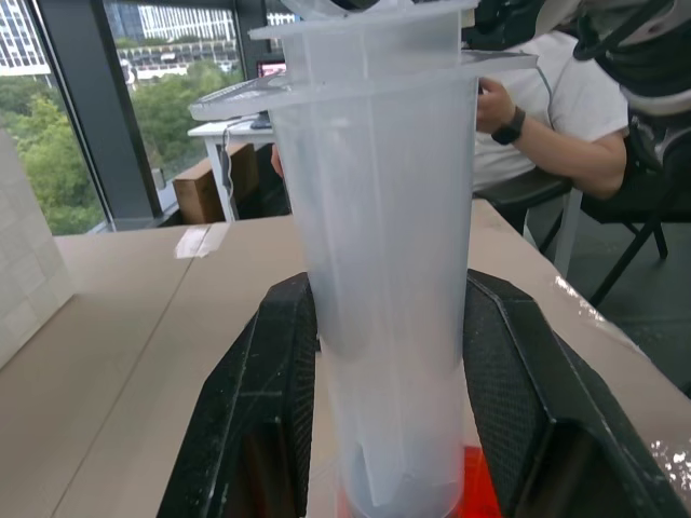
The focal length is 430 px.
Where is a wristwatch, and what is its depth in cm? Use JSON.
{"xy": [507, 134], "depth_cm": 81.3}
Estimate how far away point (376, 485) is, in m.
0.103
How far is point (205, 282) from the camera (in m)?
0.473
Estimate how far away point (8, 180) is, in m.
0.363
